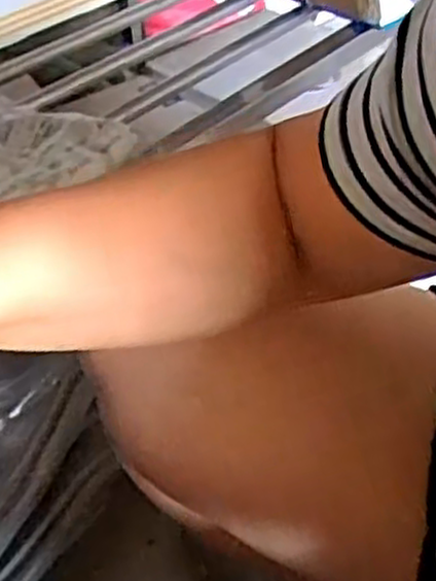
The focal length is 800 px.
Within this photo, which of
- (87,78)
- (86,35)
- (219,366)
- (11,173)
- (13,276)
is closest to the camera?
(13,276)

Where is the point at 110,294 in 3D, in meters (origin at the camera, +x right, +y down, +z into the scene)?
(-0.042, 0.001, 0.314)

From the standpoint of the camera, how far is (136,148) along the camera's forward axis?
66.0 centimetres

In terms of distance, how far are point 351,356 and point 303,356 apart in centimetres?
2.8

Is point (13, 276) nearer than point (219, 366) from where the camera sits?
Yes

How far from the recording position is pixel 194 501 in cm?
48.9

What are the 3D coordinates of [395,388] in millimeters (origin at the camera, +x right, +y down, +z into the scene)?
(100, 55, 461)

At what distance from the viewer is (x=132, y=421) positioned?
1.600 ft

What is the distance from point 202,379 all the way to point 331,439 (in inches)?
3.21

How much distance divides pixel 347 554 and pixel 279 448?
77 millimetres

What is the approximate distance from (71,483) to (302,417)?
1.222 ft

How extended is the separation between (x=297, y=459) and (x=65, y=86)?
0.489 m

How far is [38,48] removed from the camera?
2.816 feet

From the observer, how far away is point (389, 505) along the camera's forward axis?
0.469 m

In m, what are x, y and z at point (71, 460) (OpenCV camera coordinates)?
(-0.138, 0.159, 0.760)

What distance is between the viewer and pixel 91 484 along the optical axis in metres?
0.762

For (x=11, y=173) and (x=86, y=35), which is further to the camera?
(x=86, y=35)

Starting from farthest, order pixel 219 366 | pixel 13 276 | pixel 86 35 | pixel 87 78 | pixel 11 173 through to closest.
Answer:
1. pixel 86 35
2. pixel 87 78
3. pixel 11 173
4. pixel 219 366
5. pixel 13 276

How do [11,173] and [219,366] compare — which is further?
[11,173]

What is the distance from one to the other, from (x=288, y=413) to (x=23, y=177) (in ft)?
0.920

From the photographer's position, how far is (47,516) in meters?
0.746

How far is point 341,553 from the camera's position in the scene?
1.550 feet

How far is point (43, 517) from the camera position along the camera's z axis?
746 mm
